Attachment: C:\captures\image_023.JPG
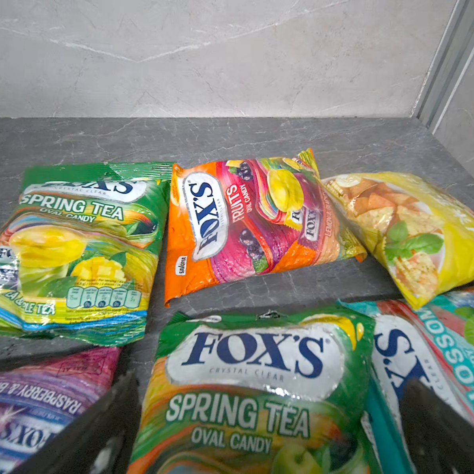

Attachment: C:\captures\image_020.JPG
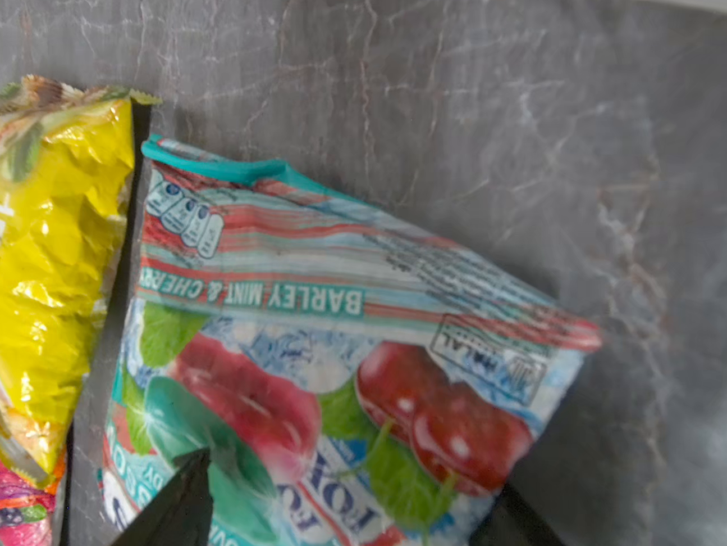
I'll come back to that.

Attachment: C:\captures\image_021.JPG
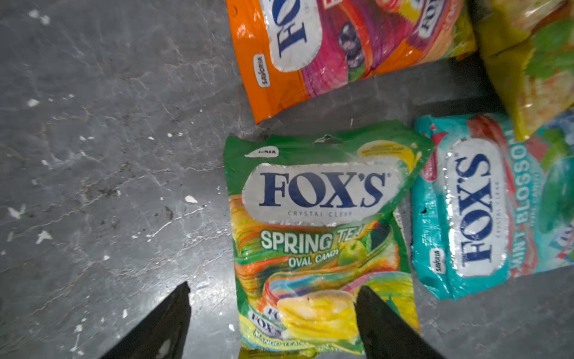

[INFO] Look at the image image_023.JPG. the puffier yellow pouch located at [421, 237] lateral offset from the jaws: right: 10.5 centimeters
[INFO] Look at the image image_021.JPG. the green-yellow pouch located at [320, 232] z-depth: 11.7 centimeters
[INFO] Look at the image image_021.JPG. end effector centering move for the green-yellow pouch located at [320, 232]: right: 2.8 centimeters, up: 0.9 centimeters
